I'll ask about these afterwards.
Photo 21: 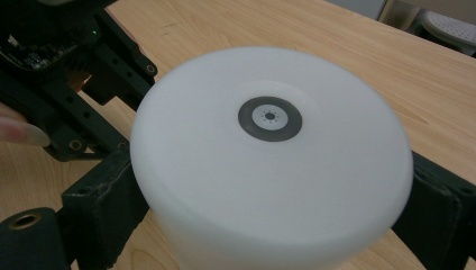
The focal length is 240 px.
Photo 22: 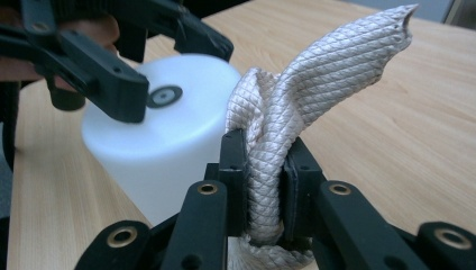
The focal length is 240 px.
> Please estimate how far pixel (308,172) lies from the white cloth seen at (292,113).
0.8 inches
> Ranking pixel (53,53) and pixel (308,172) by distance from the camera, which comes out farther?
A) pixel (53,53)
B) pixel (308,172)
A
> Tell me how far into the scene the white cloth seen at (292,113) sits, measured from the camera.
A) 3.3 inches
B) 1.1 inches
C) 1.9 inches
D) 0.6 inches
A
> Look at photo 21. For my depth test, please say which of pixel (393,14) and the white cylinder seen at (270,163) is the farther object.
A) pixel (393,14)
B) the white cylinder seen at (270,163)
A
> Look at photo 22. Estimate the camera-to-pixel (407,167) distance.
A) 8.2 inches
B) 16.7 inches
A
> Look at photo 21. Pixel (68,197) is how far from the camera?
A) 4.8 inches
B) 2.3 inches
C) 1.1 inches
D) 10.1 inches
B
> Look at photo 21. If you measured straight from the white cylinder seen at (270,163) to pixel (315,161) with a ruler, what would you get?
0.5 inches
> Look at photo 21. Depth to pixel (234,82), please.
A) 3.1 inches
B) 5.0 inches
A
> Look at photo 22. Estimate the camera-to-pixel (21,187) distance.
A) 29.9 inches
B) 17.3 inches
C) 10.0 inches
C
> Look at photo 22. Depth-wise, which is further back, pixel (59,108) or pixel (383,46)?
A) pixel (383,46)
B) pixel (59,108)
B
